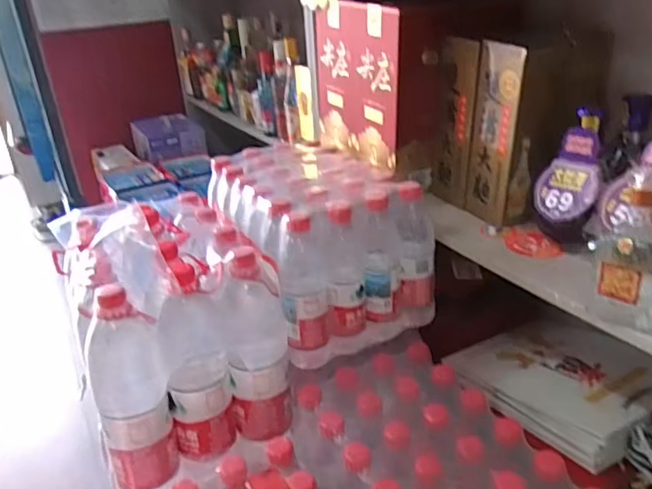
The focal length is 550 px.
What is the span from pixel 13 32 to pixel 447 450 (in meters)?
1.939

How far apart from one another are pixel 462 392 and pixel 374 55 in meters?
0.493

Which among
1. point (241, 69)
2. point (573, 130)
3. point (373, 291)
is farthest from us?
point (241, 69)

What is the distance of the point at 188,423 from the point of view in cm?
69.2

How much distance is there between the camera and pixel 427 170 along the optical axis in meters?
0.890

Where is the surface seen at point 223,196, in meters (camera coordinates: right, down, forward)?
(-0.165, -0.077, 0.881)

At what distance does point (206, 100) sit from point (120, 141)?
34.2cm

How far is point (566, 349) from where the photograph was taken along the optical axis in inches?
33.94

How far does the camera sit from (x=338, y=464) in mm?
651

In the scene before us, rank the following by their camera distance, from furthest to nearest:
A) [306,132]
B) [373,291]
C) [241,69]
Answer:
[241,69]
[306,132]
[373,291]

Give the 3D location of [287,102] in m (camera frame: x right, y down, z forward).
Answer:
(-0.079, -0.294, 1.129)

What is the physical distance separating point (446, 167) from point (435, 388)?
34.2cm

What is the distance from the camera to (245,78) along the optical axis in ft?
4.272

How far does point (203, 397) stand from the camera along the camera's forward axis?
684 millimetres

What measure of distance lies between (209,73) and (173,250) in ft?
2.993

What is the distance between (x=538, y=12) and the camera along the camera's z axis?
2.651 feet

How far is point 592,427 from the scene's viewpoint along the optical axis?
0.685 metres

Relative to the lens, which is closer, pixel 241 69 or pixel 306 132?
pixel 306 132

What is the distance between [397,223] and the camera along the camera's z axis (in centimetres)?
75.4

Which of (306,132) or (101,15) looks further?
(101,15)

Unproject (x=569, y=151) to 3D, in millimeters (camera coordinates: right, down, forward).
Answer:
(297, -113, 665)

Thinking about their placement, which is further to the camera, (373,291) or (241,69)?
(241,69)

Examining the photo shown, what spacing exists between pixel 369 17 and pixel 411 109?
0.144 m
